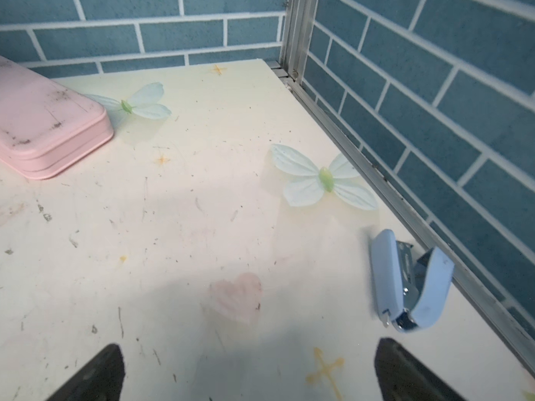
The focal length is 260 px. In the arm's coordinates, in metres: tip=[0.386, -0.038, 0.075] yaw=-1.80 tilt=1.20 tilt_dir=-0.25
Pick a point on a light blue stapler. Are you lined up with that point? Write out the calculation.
Light blue stapler: at (405, 280)
Going straight down, the gripper lands at: (239, 390)
Gap right in the image ≈ 0.106 m
Gap up in the image ≈ 0.052 m
Image right, in the arm's axes = (cos(yaw), sin(yaw)) = (cos(-1.80), sin(-1.80)) = (-0.227, -0.974)
Image up, in the arm's axes = (-sin(yaw), cos(yaw)) = (0.974, -0.227)
Move = gap right * image right + gap up * image up = 0.106 * (-0.227, -0.974) + 0.052 * (0.974, -0.227) = (0.027, -0.115) m
New position = tip + move = (0.386, -0.038) + (0.027, -0.115) = (0.413, -0.153) m
Distance to move = sqrt(0.027^2 + (-0.115)^2) = 0.118 m
Lined up (within 0.02 m)? 0.118 >= 0.02, so no
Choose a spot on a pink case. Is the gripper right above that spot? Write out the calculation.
Pink case: at (15, 118)
Going straight down, the gripper lands at: (239, 390)
Gap right in the image ≈ -0.201 m
Gap up in the image ≈ 0.184 m
Image right, in the arm's axes = (cos(yaw), sin(yaw)) = (cos(-1.80), sin(-1.80)) = (-0.227, -0.974)
Image up, in the arm's axes = (-sin(yaw), cos(yaw)) = (0.974, -0.227)
Move = gap right * image right + gap up * image up = -0.201 * (-0.227, -0.974) + 0.184 * (0.974, -0.227) = (0.225, 0.154) m
New position = tip + move = (0.386, -0.038) + (0.225, 0.154) = (0.611, 0.116) m
Distance to move = sqrt(0.225^2 + 0.154^2) = 0.273 m
Lined up (within 0.02 m)? 0.273 >= 0.02, so no
